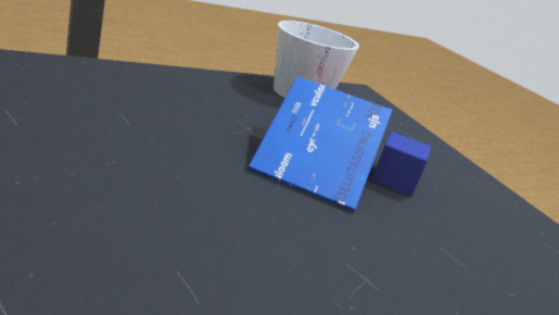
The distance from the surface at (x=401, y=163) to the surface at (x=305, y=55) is 202 millimetres.
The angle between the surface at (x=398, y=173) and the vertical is 0°.
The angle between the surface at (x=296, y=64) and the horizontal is 80°.
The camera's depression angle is 26°.
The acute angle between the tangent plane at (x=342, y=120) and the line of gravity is 57°.
